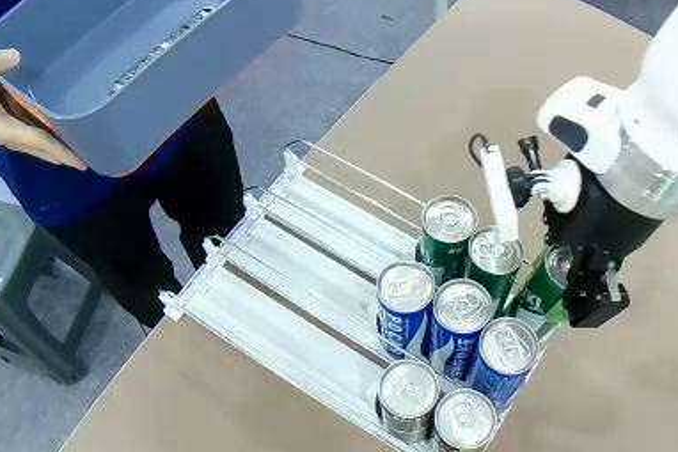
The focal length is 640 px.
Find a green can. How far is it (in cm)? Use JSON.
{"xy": [449, 215], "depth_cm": 58.2}
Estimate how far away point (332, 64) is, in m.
2.07
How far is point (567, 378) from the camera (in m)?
0.67
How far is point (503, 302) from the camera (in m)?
0.61
